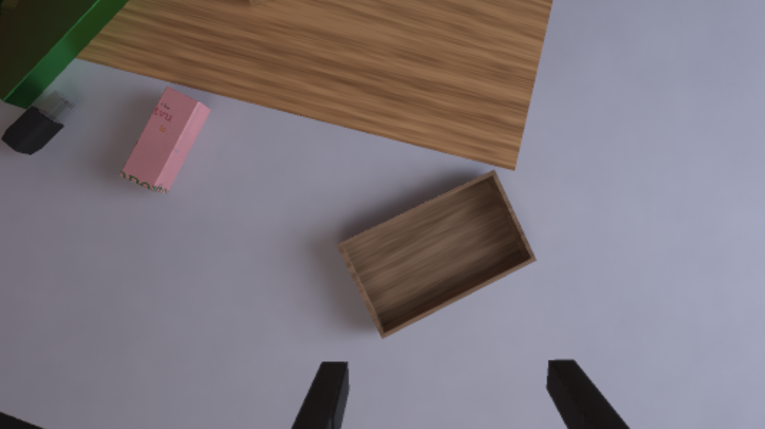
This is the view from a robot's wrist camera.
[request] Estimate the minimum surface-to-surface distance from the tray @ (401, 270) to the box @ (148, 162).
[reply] 4.4 inches
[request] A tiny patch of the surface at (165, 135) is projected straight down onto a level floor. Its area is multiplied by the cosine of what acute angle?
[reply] 0°
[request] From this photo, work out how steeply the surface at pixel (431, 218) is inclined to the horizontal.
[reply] 0°
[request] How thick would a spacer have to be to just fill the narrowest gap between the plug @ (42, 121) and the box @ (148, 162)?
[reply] 1.9 inches
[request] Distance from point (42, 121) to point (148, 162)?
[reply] 2.6 inches
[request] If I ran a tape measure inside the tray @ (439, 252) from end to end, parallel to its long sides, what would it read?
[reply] 4.3 inches
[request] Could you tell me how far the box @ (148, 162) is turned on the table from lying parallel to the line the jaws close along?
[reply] 64°
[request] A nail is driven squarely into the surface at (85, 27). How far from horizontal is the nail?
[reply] 1°
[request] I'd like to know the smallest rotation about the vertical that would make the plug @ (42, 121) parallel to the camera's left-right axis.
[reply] 48°
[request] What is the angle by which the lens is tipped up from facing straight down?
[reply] 3°
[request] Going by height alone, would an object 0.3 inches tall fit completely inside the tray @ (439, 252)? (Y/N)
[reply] Y
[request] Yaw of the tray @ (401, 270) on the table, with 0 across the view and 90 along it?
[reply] 25°
